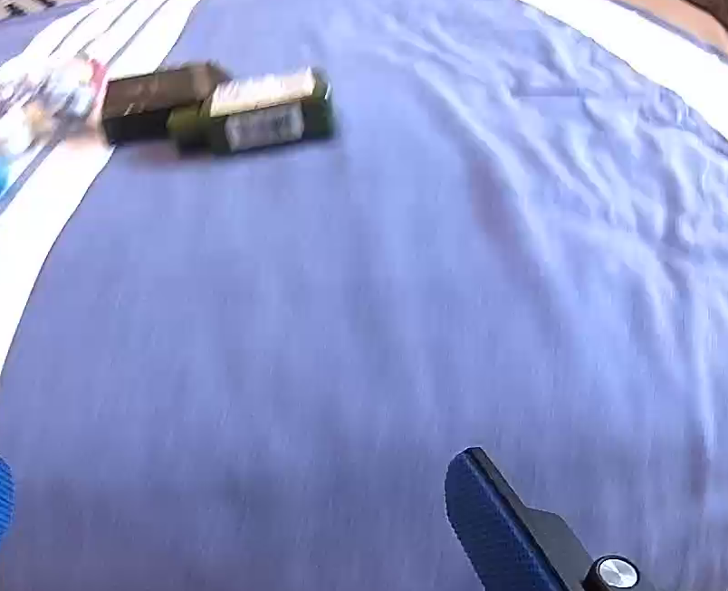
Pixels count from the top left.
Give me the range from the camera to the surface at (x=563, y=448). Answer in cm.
about 16 centimeters

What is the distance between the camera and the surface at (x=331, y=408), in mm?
about 158 millimeters

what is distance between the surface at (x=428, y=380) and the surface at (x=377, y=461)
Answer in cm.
about 3 centimeters

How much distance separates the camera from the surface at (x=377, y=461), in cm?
about 15 centimeters

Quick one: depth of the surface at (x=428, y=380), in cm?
about 17 centimeters

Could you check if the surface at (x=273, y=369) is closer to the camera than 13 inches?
yes

